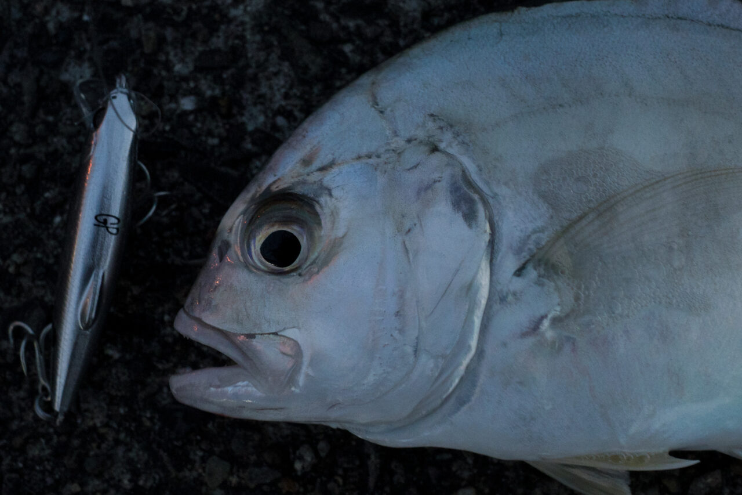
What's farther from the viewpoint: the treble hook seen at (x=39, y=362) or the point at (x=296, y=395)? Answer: treble hook seen at (x=39, y=362)
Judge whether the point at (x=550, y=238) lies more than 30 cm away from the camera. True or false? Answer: false
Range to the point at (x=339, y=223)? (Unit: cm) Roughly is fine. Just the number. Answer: 16
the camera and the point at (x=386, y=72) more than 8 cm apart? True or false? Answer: true
